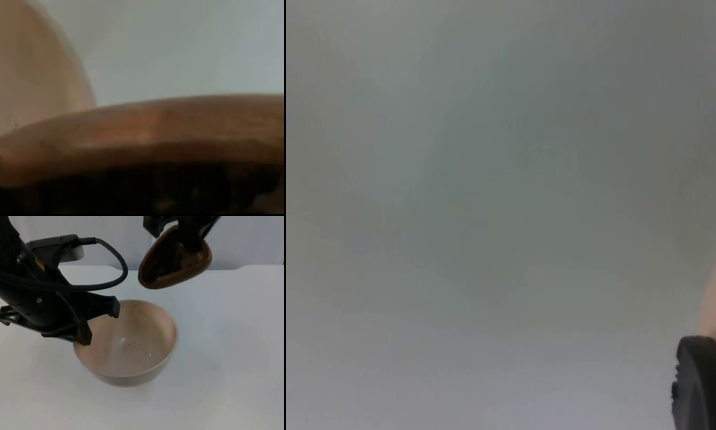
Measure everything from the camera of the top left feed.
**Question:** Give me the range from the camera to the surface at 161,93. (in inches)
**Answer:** about 14.8 inches

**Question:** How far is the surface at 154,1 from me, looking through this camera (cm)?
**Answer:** about 37.4 centimetres

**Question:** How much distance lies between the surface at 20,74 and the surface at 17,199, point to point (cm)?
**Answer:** about 23.8 centimetres

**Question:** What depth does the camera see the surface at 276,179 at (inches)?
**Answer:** about 4.3 inches

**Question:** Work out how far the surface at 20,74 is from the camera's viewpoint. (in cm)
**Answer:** about 35.4 centimetres

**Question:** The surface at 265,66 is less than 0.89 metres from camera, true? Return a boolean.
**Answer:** true

